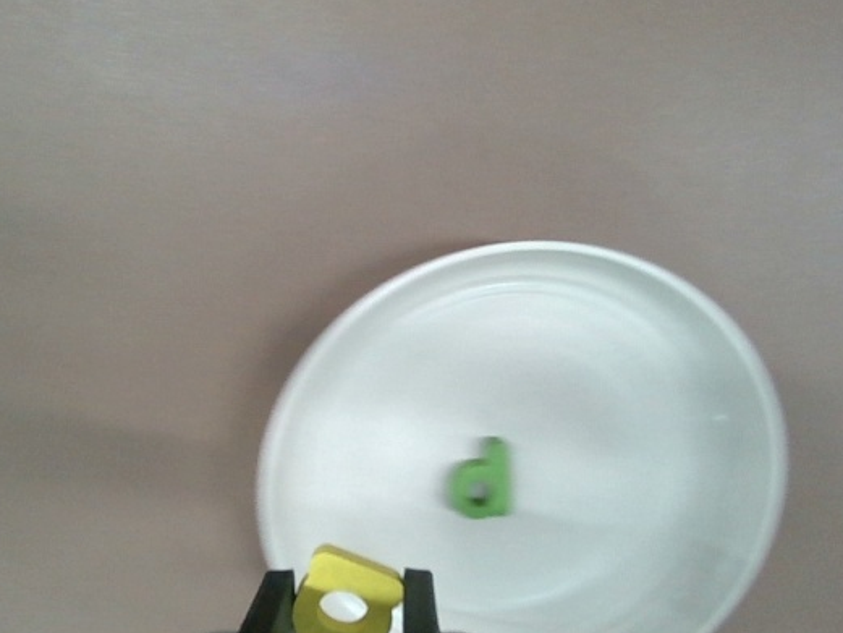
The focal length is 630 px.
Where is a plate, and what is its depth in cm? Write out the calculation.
Pixel: (626, 395)
Opposite edges: (311, 348), (766, 551)
Size in pixels = sqrt((766 - 311)^2 + (551 - 348)^2) = 498 px
True size ≈ 19.4 cm
Depth = focal length * true size / size in pixels = 630 * 19.4 / 498 = 24.5 cm
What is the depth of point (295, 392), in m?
0.227
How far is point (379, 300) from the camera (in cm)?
21.8
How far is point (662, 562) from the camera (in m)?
0.264
